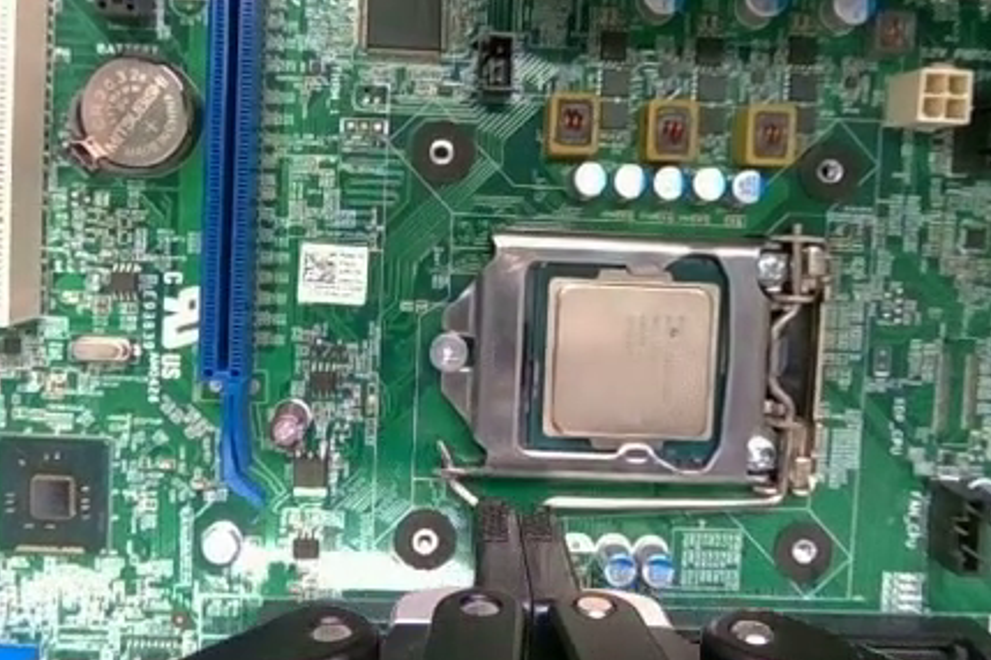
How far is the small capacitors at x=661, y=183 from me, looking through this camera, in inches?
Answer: 6.7in
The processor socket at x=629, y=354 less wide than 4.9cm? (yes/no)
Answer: Yes
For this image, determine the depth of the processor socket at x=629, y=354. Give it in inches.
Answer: 6.8in
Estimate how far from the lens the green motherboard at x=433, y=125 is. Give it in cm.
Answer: 17.4cm
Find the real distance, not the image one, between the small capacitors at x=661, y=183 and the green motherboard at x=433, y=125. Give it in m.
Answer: 0.044m
